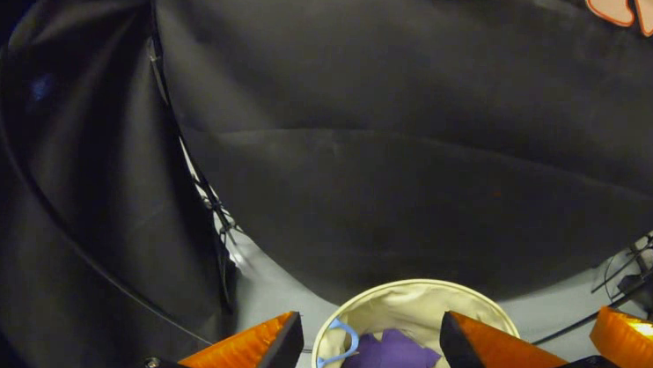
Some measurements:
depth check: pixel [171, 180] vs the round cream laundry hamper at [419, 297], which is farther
pixel [171, 180]
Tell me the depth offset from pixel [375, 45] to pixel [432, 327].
about 14.9 cm
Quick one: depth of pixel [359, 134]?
about 46.6 cm
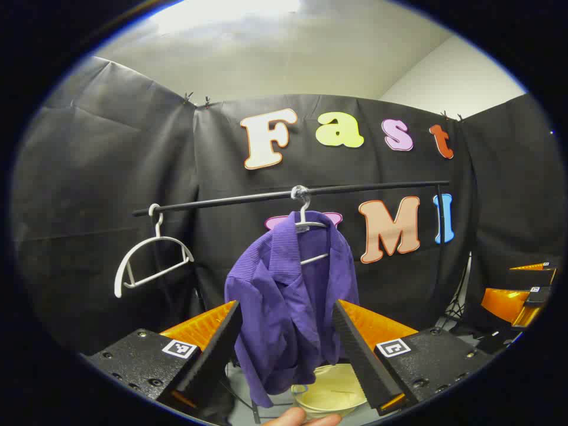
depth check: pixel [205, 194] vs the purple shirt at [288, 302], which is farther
pixel [205, 194]
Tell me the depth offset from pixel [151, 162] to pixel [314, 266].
about -11.5 cm
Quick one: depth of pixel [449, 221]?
about 59.8 cm
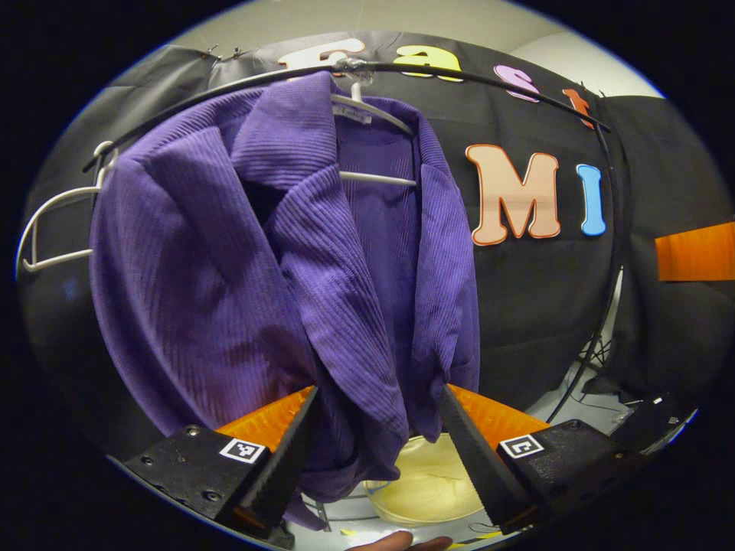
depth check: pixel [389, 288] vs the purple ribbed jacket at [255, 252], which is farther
pixel [389, 288]
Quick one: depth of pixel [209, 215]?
about 9.7 cm
